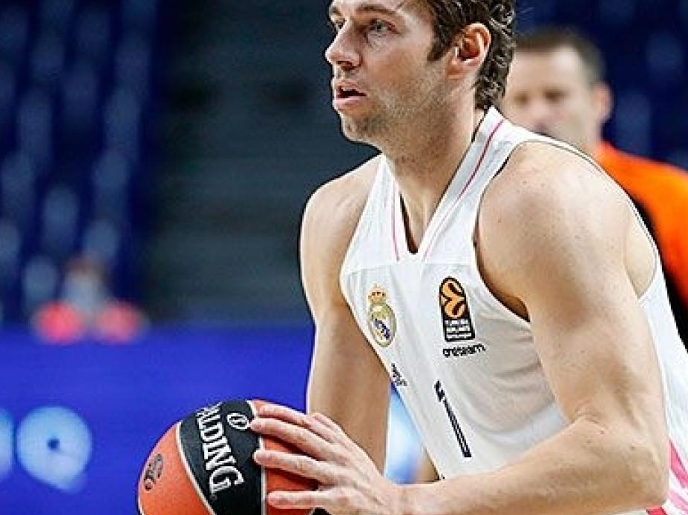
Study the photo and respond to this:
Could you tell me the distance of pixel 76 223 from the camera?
22.8 metres

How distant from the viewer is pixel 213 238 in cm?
2415

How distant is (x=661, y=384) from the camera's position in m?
4.97

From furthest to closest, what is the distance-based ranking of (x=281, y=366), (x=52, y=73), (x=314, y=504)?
(x=52, y=73), (x=281, y=366), (x=314, y=504)

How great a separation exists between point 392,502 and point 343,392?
1.29 metres

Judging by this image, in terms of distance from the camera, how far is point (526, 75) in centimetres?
788

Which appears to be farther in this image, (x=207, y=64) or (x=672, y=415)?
(x=207, y=64)

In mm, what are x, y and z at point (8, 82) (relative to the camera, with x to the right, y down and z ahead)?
(-2293, -1197, 24855)

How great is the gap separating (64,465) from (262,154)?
30.0 ft

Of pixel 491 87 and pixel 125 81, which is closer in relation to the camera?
pixel 491 87

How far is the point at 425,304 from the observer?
17.2 feet

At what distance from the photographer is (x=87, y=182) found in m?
23.5

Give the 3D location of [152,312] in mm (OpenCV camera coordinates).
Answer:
(-1210, 347, 22992)

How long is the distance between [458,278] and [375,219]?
18.9 inches

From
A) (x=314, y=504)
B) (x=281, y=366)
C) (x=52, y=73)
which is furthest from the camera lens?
(x=52, y=73)

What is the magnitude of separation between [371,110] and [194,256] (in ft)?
61.2

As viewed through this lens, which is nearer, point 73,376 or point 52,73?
point 73,376

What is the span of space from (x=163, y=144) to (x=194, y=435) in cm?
2039

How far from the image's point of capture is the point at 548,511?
477 cm

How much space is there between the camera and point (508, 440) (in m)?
5.25

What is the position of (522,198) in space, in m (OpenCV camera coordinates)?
(0.24, -0.08, 5.01)

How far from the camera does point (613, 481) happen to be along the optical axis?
4.76 metres

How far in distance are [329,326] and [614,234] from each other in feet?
3.70
